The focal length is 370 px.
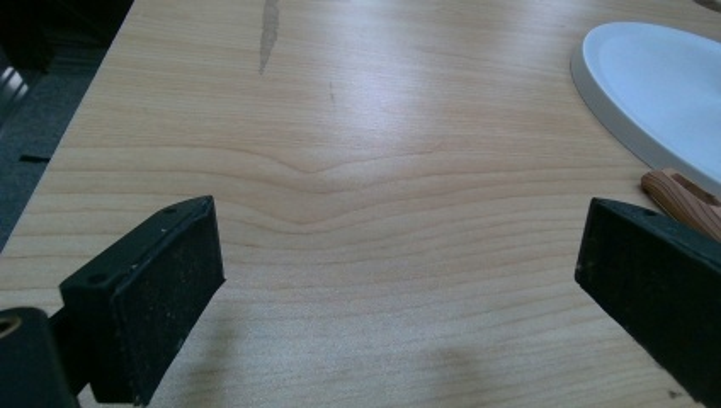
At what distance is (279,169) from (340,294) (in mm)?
57

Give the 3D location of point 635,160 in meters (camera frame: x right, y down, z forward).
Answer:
(0.147, -0.023, 0.194)

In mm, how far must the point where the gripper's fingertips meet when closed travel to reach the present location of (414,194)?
41

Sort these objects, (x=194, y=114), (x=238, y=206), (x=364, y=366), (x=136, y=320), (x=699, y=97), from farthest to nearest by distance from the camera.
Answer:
(x=699, y=97) → (x=194, y=114) → (x=238, y=206) → (x=364, y=366) → (x=136, y=320)

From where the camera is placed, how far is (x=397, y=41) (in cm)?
22.6

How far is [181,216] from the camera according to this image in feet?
0.248

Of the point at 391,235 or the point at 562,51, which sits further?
the point at 562,51

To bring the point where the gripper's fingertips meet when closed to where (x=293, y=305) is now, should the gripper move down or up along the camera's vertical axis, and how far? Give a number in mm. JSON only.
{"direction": "down", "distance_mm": 25}

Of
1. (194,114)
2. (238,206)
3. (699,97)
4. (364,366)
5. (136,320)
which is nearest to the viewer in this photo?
(136,320)

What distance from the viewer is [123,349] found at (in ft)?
0.185

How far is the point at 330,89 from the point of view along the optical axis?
184 millimetres

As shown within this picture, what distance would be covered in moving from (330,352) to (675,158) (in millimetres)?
195

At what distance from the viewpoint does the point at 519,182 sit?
0.166m

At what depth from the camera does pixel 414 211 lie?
0.145 metres

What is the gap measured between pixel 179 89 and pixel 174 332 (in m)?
0.130

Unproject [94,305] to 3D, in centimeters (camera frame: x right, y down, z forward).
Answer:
(-3.9, 1.5, 5.4)

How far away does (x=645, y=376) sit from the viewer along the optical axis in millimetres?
118

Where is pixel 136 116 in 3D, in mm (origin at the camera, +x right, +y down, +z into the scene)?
(-91, -36, 150)

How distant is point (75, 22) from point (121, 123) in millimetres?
1347

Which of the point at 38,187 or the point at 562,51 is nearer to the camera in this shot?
the point at 38,187

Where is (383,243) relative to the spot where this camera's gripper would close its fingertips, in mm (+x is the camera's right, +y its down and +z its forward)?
(-2, 8, 20)

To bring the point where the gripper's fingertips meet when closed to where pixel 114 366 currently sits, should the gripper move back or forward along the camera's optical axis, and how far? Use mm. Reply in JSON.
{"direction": "back", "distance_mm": 56}

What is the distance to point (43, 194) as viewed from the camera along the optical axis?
0.398 ft

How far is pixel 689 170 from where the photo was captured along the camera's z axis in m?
0.180

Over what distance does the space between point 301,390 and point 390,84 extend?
0.154 m

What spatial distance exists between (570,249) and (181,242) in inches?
5.58

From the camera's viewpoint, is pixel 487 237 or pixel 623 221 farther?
pixel 487 237
